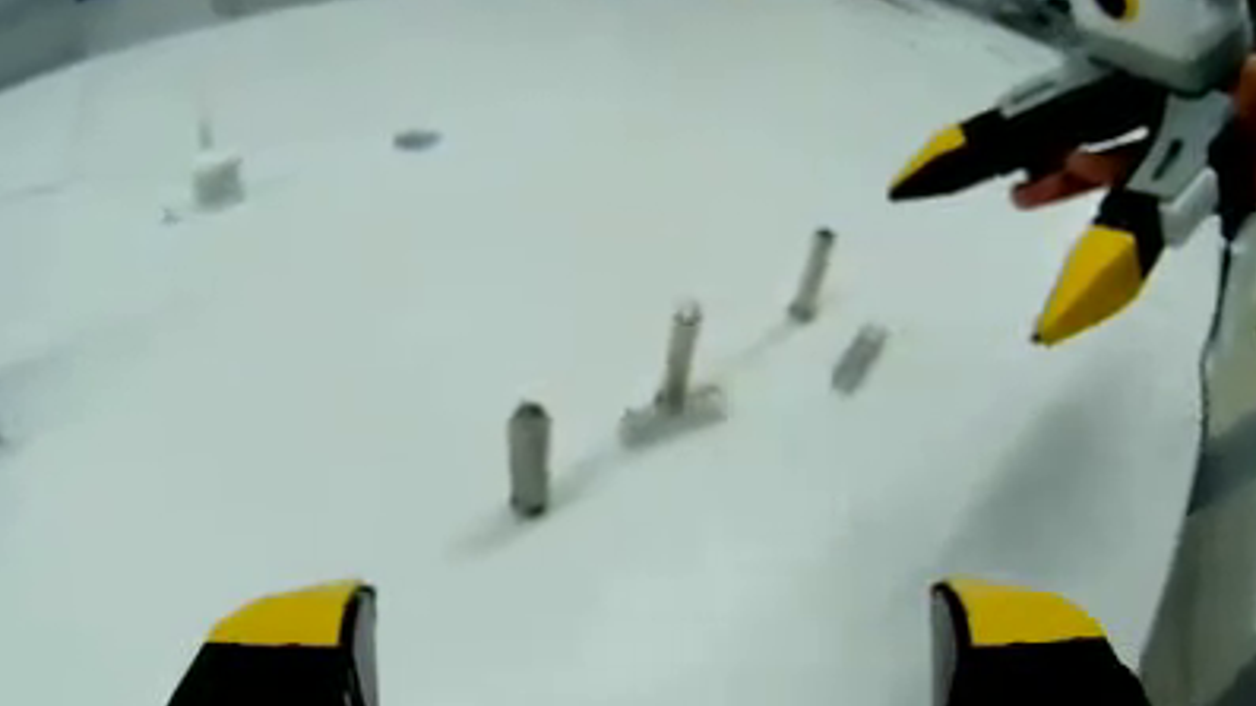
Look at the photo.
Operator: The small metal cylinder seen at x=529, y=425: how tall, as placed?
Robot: 2.2 in.
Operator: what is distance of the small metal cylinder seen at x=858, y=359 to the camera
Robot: 14.0 in.
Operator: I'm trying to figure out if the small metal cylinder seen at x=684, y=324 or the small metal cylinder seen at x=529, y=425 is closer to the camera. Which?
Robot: The small metal cylinder seen at x=529, y=425.
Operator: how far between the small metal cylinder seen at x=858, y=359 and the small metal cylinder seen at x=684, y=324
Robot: 4.8 in.
